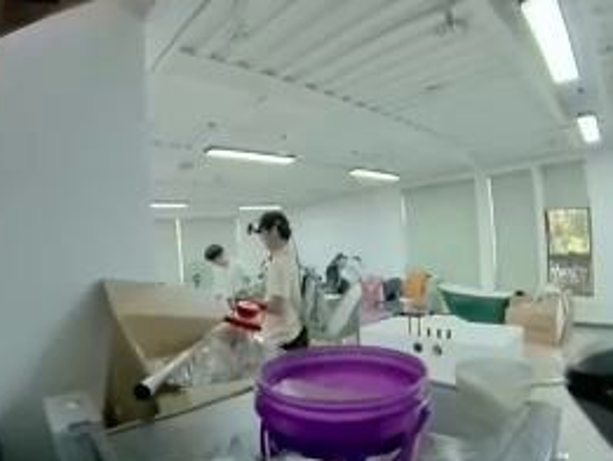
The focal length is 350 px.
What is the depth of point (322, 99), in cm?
303.5
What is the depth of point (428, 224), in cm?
545.4
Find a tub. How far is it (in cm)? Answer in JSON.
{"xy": [346, 401], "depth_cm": 25.6}
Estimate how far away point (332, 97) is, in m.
3.068
